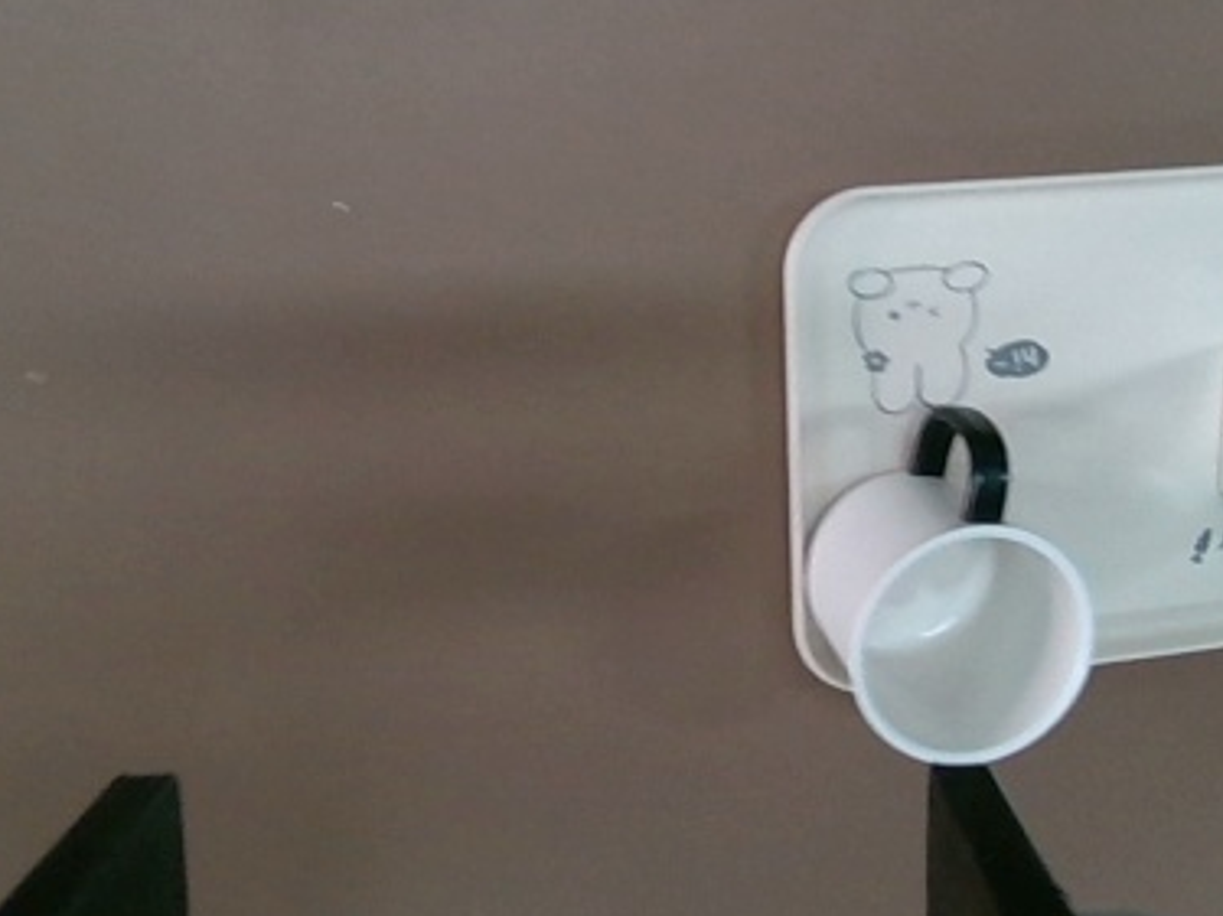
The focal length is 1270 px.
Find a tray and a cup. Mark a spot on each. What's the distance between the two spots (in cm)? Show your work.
Tray: pixel (1064, 304), depth ≈ 53.7 cm
Cup: pixel (953, 617), depth ≈ 55.9 cm
Gap across the image ≈ 14.5 cm
Depth gap = 55.9 - 53.7 = 2.2 cm
Total distance = sqrt(gap across the image^2 + depth gap^2) = sqrt(14.5^2 + 2.2^2) = 14.7 cm
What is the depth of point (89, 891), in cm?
12.4
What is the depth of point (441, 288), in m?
0.50
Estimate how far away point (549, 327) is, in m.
0.51
